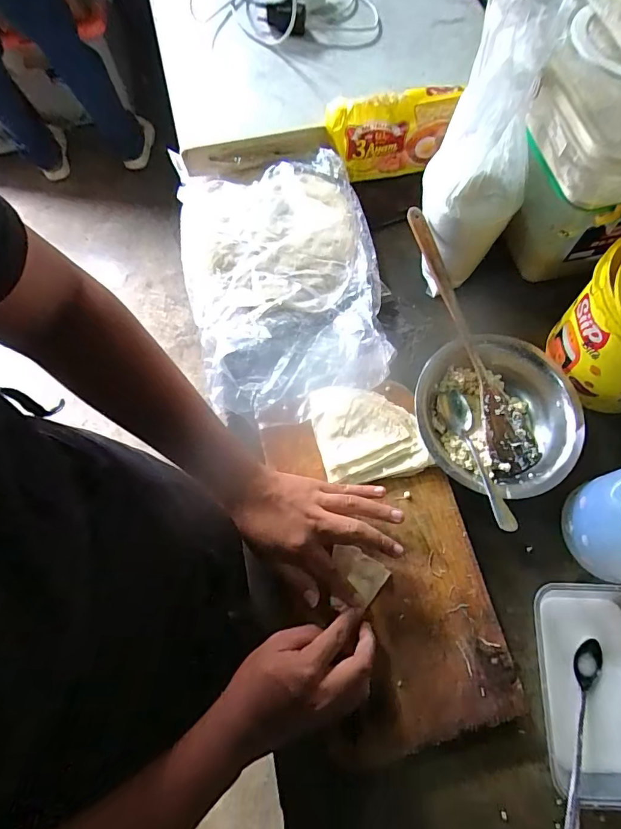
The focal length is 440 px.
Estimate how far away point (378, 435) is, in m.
0.492
